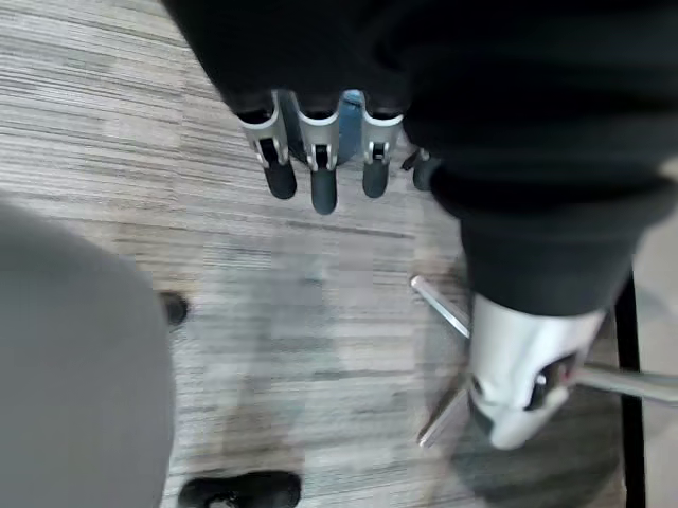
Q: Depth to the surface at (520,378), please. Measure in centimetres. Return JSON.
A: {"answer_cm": 7.1}
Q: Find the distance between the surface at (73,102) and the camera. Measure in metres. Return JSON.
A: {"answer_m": 0.509}
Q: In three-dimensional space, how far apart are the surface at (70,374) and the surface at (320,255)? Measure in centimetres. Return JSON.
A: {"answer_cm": 49.3}
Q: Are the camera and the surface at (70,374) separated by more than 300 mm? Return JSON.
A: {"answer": false}
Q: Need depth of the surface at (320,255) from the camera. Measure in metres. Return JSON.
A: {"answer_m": 0.634}
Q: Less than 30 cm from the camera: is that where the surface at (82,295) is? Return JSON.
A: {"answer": true}
